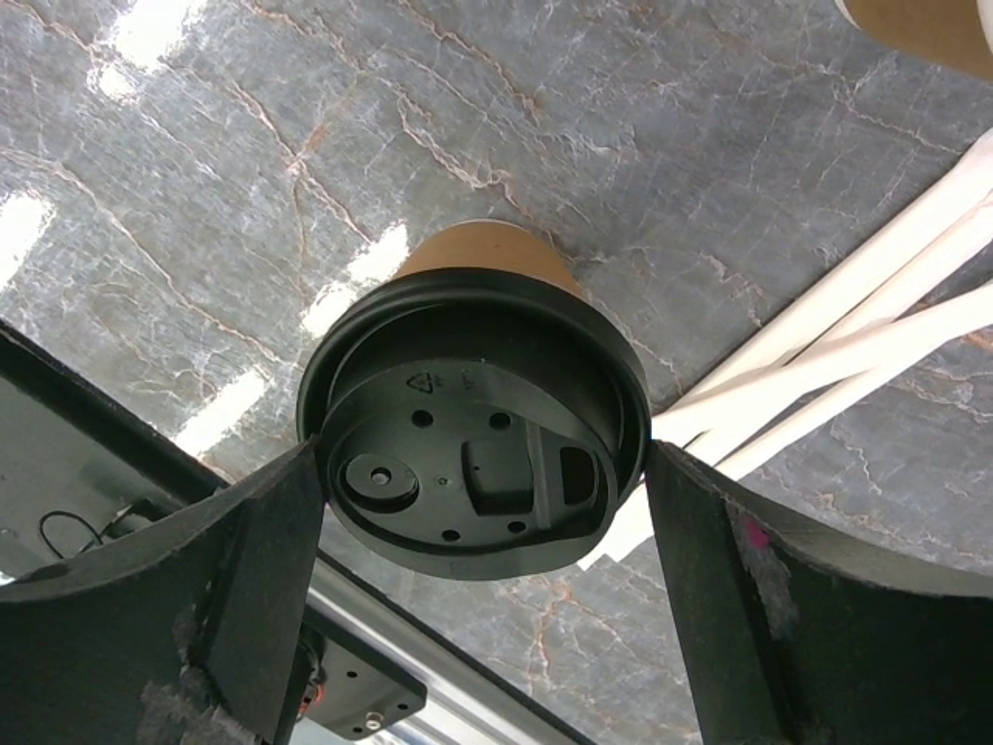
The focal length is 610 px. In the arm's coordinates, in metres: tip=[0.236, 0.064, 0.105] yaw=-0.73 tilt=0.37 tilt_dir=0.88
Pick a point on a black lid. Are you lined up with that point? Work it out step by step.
Black lid: pixel (474, 402)
Where the gripper would land: (485, 458)
Error right in the picture ≈ -0.002 m
Error up in the picture ≈ 0.023 m
Picture right, in the arm's axes = (cos(yaw), sin(yaw)) = (cos(-0.73), sin(-0.73)) = (0.745, -0.667)
Picture up, in the arm's axes = (-sin(yaw), cos(yaw)) = (0.667, 0.745)
Move = error right · picture right + error up · picture up = -0.002 · (0.745, -0.667) + 0.023 · (0.667, 0.745) = (0.014, 0.018) m
Target = tip + move = (0.236, 0.064) + (0.014, 0.018) = (0.250, 0.082) m
Length of the move = √(0.014² + 0.018²) = 0.023 m
Lined up (within 0.02 m)? 0.023 ≥ 0.02, so no
